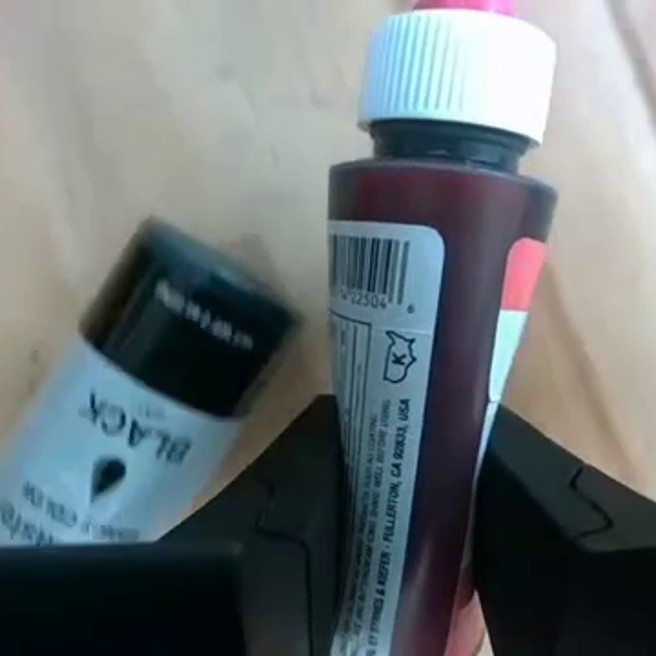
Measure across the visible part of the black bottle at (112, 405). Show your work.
Real size ≈ 3.3 cm
Edges: (57, 371), (215, 469)
Apparent size = sqrt((215 - 57)^2 + (469 - 371)^2) = 186 px
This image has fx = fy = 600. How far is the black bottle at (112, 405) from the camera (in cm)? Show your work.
Distance = focal length * real size / apparent size = 600 * 3.3 / 186 = 10.6 cm
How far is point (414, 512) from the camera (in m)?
0.083
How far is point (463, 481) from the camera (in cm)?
8.3
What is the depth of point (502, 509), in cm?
7.6
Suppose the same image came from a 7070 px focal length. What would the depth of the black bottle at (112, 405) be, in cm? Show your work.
Distance = focal length * real size / apparent size = 7070 * 3.3 / 186 = 125.4 cm
